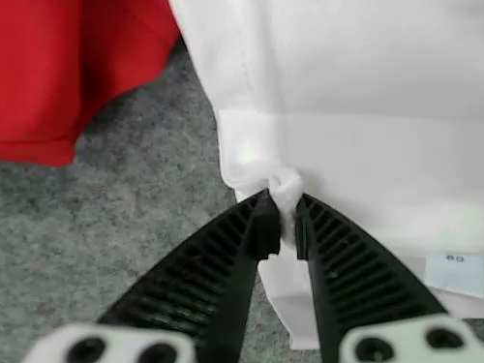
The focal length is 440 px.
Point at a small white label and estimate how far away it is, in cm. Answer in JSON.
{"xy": [454, 272], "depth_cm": 13.6}
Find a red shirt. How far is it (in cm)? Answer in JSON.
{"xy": [66, 25], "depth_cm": 9.4}
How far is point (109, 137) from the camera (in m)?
0.137
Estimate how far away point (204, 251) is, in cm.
10.0
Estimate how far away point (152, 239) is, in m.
0.146
